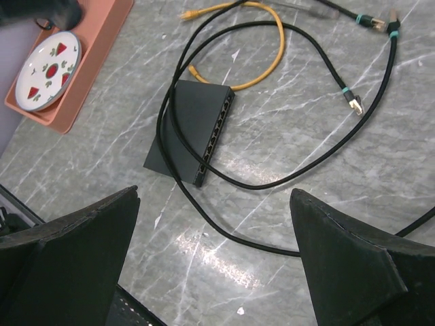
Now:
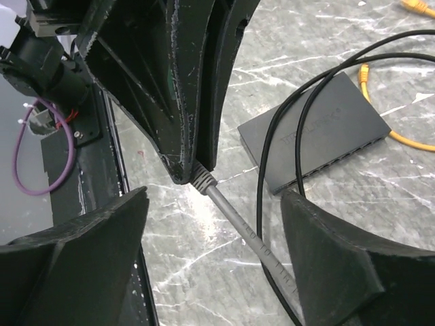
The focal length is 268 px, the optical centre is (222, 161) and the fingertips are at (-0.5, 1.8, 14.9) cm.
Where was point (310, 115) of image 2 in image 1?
[180, 120]
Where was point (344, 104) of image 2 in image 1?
[194, 97]
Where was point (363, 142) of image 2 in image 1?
[221, 106]
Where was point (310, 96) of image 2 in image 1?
[170, 111]
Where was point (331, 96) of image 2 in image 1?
[183, 99]
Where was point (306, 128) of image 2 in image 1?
[184, 129]
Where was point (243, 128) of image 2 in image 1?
[148, 164]
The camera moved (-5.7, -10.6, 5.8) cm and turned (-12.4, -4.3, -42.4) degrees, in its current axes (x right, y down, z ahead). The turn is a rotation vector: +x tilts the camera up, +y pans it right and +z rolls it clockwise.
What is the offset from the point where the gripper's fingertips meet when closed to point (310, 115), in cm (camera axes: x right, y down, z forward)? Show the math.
Match in image 1: (180, 120)
Lens distortion: small
With the camera's turn undone = (180, 120) rotated by (12.4, 4.3, 42.4) degrees = (259, 51)
Shift in y = 51 − 115 = -64 px
Pixels from centre = 51 − 161 = -110 px
Depth = (focal length × move down − pixels from centre × move ahead) / shift = (268 × (-10.6) − (-110) × 5.8) / (-64) = (-2840.8 − (-638)) / (-64) = -2202.8 / (-64) = 34.4 cm
Right of the camera = (x − centre x) × depth / focal length = (310 − 222) × 34.4 / 268 = 11.3 cm
Down from the camera = (y − centre y) × depth / focal length = (115 − 161) × 34.4 / 268 = -5.9 cm
From the fingertips = (right, down, depth) − fingertips = (11.3, -5.9, 34.4) − (-0.5, 1.8, 14.9) = (11.8, -7.7, 19.5) cm
Between the fingers? no
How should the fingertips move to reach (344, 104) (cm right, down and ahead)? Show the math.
Match in image 1: (194, 97)
Lens distortion: small
With the camera's turn undone = (194, 97) rotated by (12.4, 4.3, 42.4) degrees = (287, 41)
Shift in y = 41 − 104 = -63 px
Pixels from centre = 41 − 161 = -120 px
Depth = (focal length × move down − pixels from centre × move ahead) / shift = (268 × (-10.6) − (-120) × 5.8) / (-63) = (-2840.8 − (-696)) / (-63) = -2144.8 / (-63) = 34.0 cm
Right of the camera = (x − centre x) × depth / focal length = (344 − 222) × 34.0 / 268 = 15.5 cm
Down from the camera = (y − centre y) × depth / focal length = (104 − 161) × 34.0 / 268 = -7.2 cm
From the fingertips = (right, down, depth) − fingertips = (15.5, -7.2, 34.0) − (-0.5, 1.8, 14.9) = (16.0, -9.0, 19.1) cm
Between the fingers? no
